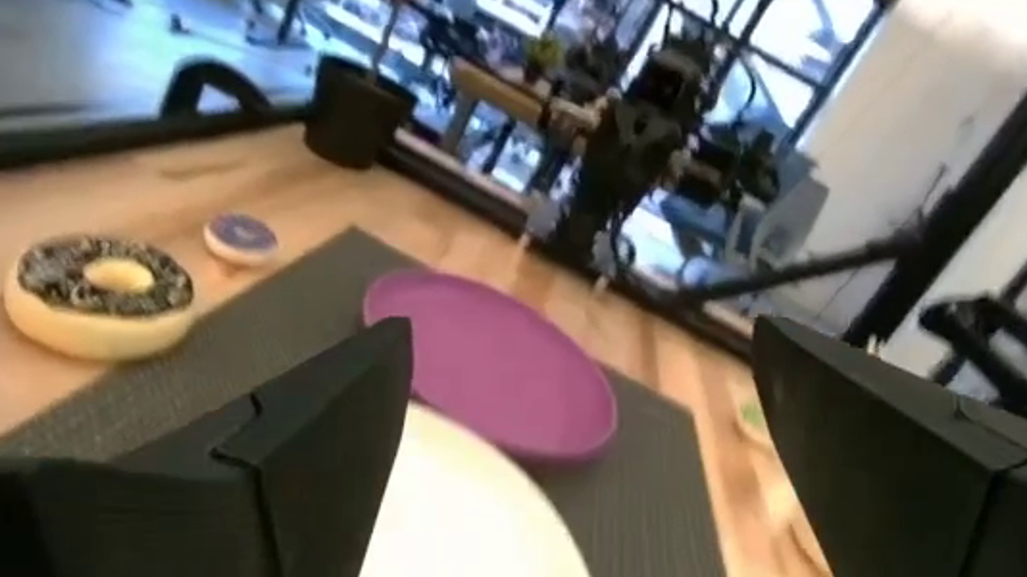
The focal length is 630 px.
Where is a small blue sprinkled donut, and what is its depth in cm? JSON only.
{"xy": [243, 241], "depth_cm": 43.4}
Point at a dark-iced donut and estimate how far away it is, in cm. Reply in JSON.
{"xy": [97, 289], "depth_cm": 30.1}
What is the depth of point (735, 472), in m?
0.521
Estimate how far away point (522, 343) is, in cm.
51.9
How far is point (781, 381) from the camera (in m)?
0.095
